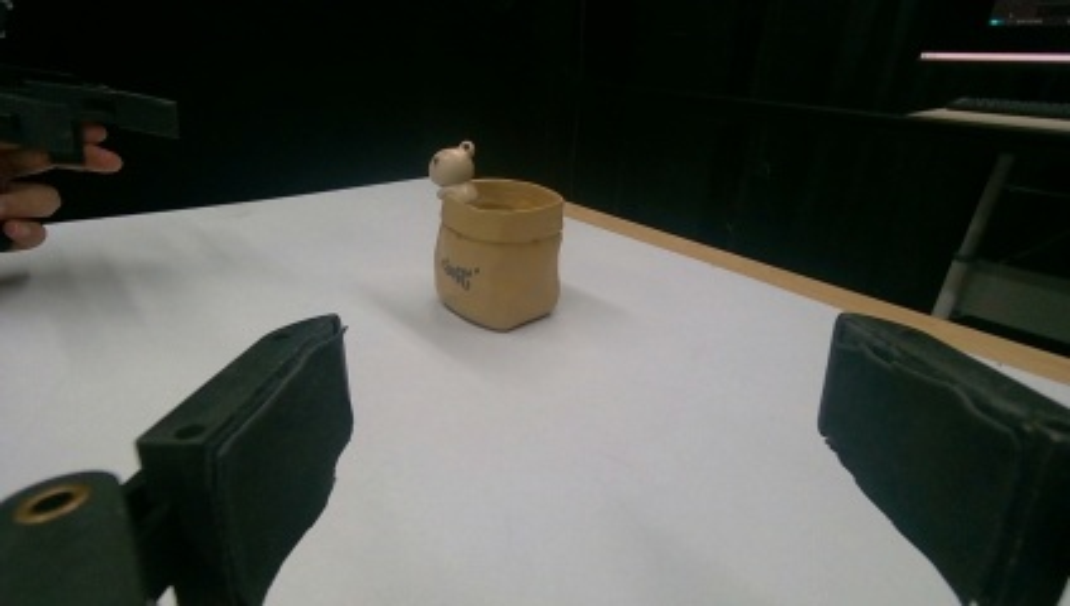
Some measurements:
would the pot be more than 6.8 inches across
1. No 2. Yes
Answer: 1.
